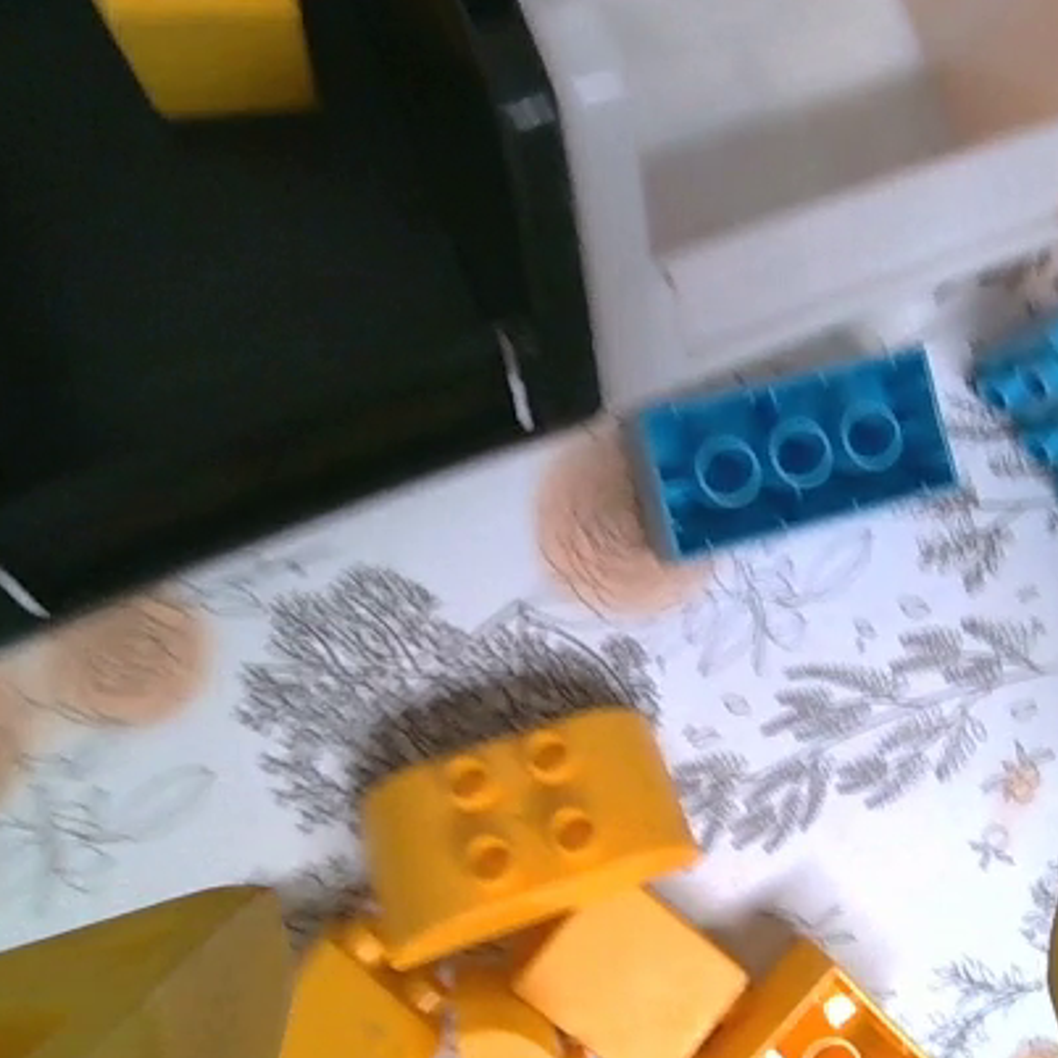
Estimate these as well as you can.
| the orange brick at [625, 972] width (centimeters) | 3.9 |
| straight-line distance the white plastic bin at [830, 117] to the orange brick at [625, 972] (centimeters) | 19.3 |
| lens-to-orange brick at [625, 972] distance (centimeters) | 20.6 |
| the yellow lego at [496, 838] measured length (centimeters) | 6.1 |
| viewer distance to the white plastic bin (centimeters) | 23.5 |
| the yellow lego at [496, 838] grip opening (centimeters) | 3.5 |
